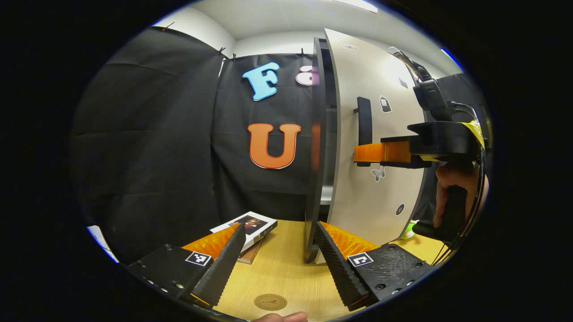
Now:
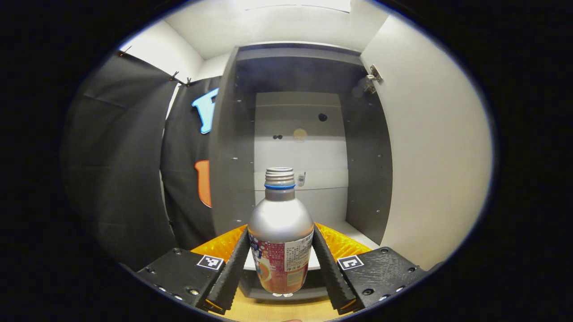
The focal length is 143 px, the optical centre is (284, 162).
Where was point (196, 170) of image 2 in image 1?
[249, 132]
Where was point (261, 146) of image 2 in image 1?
hidden
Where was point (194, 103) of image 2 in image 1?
[244, 75]
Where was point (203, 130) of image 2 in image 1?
[255, 98]
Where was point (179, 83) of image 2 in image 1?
[224, 57]
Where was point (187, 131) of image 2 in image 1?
[238, 98]
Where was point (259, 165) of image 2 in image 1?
hidden
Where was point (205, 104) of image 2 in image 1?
[256, 76]
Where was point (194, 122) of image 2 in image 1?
[245, 91]
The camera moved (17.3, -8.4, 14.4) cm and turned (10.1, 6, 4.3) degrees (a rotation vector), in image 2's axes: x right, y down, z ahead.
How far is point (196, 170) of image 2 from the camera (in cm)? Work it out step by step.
Same point in image 1: (249, 132)
Lens distortion: too large to triangulate
Estimated depth ≈ 67.4 cm
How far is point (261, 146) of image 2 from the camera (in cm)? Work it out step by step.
Same point in image 1: hidden, so can't triangulate
Estimated depth ≈ 49.4 cm
